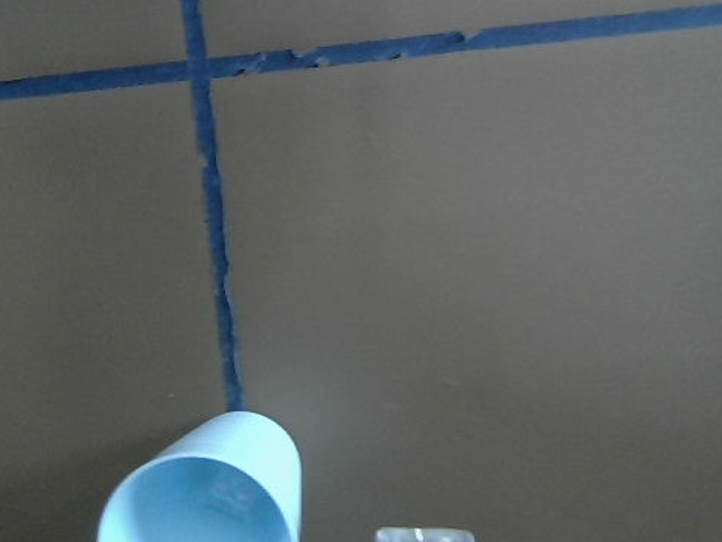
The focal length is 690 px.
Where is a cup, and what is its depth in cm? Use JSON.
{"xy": [204, 518], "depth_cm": 33.4}
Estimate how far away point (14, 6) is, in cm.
33.9
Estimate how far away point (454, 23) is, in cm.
32.9
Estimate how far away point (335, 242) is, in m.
0.338
